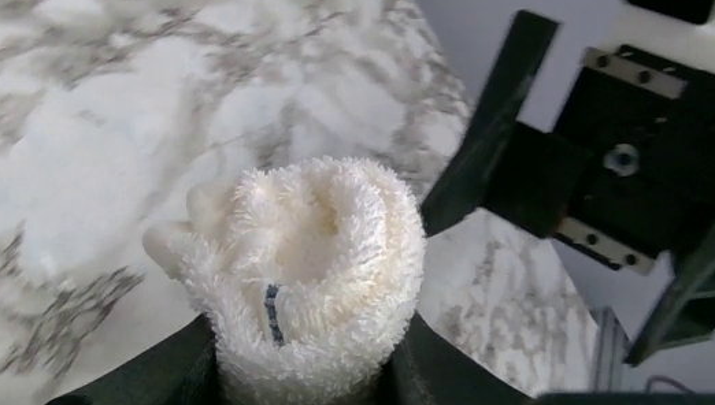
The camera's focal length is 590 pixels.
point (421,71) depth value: 65.4cm.
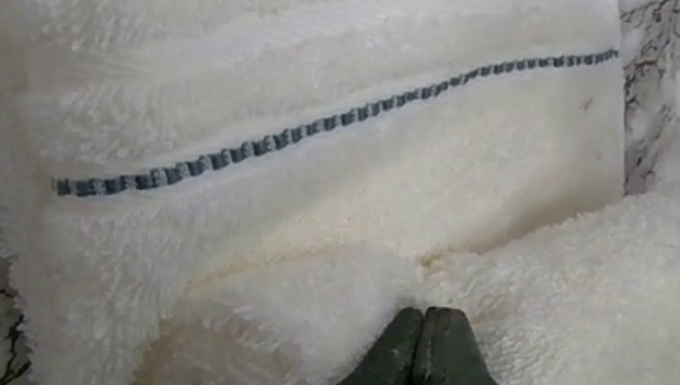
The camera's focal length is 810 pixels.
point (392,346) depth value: 12.1cm.
